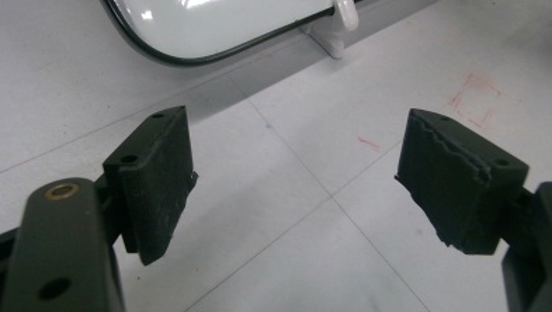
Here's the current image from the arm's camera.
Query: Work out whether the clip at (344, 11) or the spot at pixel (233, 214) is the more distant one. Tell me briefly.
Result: The clip at (344, 11), I'd say.
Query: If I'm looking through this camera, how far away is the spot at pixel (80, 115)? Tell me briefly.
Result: The spot at pixel (80, 115) sits about 149 mm away.
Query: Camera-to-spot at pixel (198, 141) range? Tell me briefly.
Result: 154 mm from the camera.
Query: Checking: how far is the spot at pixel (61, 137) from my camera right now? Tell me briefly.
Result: Depth: 142 mm.
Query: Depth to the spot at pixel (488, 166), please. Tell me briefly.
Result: I'd estimate 70 mm.
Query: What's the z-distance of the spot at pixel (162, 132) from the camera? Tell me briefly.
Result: Around 87 mm.
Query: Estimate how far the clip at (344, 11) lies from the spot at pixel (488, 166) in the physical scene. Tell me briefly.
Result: About 134 mm.
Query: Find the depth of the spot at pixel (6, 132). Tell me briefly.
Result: Roughly 138 mm from the viewpoint.
